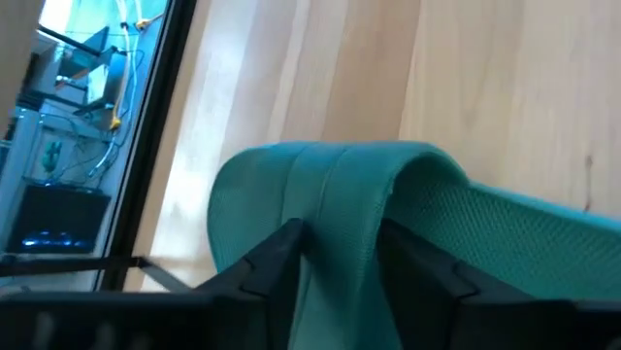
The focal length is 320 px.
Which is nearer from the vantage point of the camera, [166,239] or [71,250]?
[166,239]

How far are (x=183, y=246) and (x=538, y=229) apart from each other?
23.1cm

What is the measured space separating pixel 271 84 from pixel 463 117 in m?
0.135

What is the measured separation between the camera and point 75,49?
2956 mm

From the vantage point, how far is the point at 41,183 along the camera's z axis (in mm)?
2333

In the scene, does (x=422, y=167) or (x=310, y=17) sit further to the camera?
(x=310, y=17)

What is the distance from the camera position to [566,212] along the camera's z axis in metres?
0.094

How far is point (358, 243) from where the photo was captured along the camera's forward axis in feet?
0.299

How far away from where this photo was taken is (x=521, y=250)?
9.5cm

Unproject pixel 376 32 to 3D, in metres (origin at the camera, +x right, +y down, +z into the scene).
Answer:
(0.036, -0.083, 0.179)

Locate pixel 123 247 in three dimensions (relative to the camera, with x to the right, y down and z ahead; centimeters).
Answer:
(-17.4, 6.4, 28.6)

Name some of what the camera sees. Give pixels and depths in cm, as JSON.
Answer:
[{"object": "strap", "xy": [330, 194], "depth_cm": 10.1}]

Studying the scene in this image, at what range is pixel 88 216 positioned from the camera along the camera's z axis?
2.529 meters

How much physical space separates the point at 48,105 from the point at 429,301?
3.645 metres

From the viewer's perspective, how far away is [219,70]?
269 millimetres

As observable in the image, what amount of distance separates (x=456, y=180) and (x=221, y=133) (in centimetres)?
18.9

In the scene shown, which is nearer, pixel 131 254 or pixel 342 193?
pixel 342 193

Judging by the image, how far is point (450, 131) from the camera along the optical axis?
143mm
